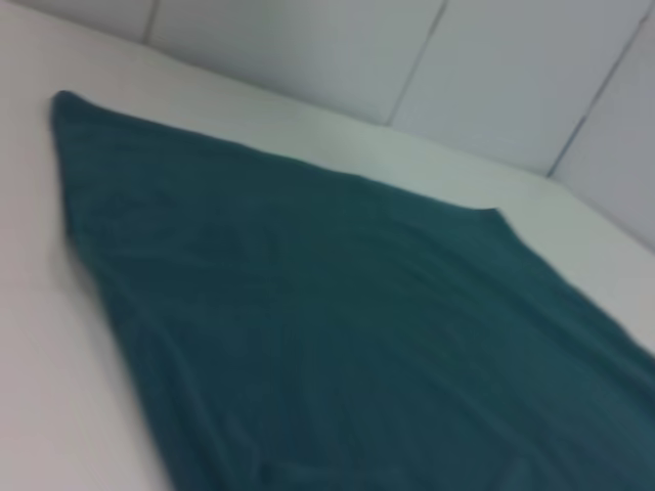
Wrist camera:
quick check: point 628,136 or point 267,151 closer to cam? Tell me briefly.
Point 267,151, I think.
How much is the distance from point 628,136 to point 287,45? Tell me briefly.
Around 614 mm, point to point.
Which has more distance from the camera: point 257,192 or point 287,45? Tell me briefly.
Point 287,45 is further.
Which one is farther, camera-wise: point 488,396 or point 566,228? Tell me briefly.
Farther: point 566,228
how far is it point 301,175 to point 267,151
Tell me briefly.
~59 mm
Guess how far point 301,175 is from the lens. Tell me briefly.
Its depth is about 633 mm.
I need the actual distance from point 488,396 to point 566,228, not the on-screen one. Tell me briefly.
I'd say 566 mm.
